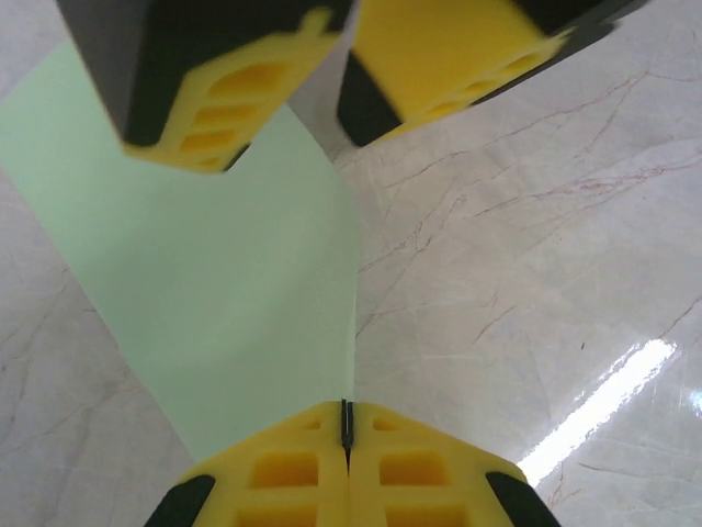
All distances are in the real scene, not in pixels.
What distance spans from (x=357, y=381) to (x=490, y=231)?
0.070m

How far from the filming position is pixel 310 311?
0.489 feet

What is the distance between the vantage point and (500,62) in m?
0.091

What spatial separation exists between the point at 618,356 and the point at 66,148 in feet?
0.703

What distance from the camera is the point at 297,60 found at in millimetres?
62

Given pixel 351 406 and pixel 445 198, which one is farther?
pixel 445 198

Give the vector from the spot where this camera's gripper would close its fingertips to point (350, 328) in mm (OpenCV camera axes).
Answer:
(1, -13, 55)

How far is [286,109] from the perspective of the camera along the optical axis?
16.4 centimetres

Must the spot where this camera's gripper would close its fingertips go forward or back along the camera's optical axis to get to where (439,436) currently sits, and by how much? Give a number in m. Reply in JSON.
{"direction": "back", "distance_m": 0.019}

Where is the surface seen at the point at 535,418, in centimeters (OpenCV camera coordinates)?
(6.2, 5.0, 13.9)

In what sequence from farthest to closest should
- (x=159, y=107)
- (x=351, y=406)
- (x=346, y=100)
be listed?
(x=346, y=100)
(x=351, y=406)
(x=159, y=107)

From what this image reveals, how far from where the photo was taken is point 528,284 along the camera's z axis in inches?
5.76

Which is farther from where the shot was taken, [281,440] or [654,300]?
[654,300]

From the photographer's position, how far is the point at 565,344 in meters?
0.142

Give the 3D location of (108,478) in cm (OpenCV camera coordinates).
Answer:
(-8.0, 7.2, 14.4)

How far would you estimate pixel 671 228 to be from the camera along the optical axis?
0.480 feet

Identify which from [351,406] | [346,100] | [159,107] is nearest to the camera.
[159,107]

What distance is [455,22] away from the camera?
96mm

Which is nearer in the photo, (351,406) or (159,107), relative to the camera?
(159,107)

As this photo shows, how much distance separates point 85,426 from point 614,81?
0.227 metres

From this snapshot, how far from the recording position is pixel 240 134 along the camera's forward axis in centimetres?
8.3

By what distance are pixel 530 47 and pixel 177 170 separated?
0.126 metres

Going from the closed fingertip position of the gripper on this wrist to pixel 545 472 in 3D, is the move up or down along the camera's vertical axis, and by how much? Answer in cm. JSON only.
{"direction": "down", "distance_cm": 3.1}

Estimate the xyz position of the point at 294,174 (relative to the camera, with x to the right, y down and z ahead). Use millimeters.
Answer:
(-19, -33, 159)

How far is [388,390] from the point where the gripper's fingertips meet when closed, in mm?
53

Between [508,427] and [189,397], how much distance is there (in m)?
0.107

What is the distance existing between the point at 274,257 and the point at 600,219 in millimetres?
115
